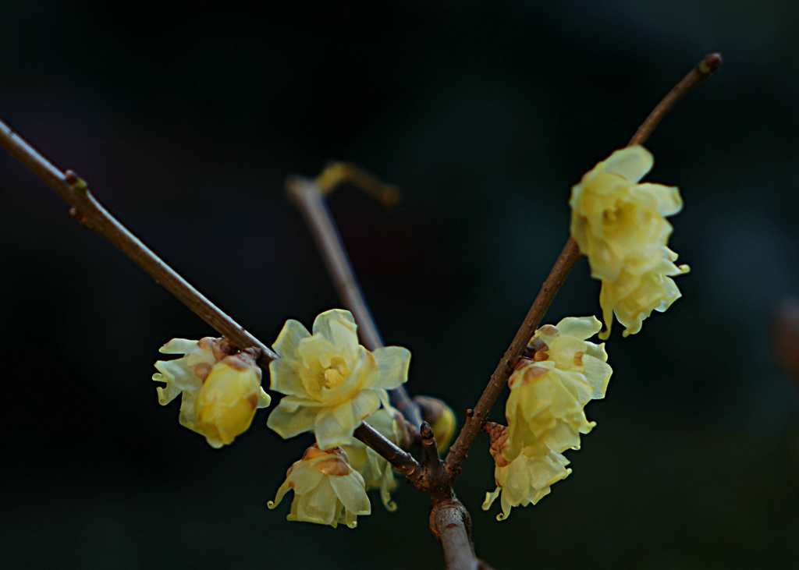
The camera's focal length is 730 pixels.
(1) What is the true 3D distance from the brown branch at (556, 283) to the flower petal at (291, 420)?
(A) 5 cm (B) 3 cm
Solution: A
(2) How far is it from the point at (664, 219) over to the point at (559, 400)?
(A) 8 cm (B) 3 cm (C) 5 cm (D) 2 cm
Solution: B
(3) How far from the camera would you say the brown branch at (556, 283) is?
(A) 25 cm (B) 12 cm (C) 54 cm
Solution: B
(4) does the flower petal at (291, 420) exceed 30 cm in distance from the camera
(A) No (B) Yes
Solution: A
